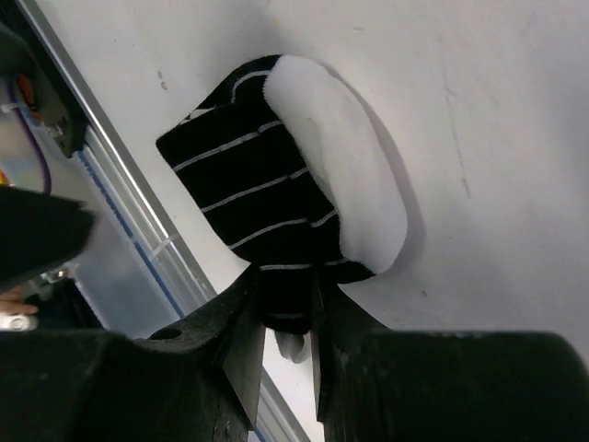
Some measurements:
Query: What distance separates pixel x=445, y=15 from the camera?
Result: The depth is 82 millimetres.
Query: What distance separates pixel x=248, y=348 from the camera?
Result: The depth is 80 millimetres.
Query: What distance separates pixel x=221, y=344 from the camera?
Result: The depth is 62 millimetres.
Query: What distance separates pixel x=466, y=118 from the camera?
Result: The depth is 89 millimetres.
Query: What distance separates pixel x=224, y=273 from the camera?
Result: The depth is 225 millimetres.
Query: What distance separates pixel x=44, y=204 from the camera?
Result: The depth is 96 millimetres.
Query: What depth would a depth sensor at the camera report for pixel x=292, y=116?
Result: Depth: 111 millimetres.
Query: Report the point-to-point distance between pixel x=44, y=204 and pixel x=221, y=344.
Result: Looks like 70 millimetres.
